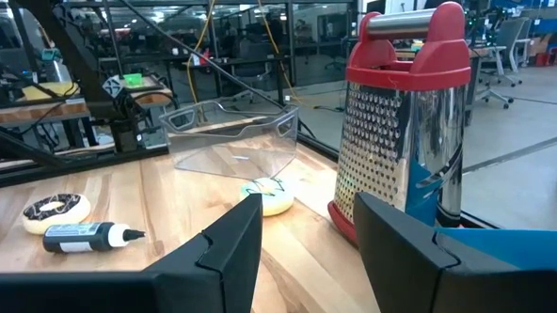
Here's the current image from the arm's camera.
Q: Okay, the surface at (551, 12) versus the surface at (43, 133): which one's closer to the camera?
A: the surface at (43, 133)
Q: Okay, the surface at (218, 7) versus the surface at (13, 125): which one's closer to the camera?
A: the surface at (13, 125)
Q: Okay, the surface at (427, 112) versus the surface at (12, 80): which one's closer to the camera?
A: the surface at (427, 112)
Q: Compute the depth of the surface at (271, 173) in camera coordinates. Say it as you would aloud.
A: fifty-five centimetres
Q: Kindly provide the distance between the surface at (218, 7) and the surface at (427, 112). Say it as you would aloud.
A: four hundred forty centimetres
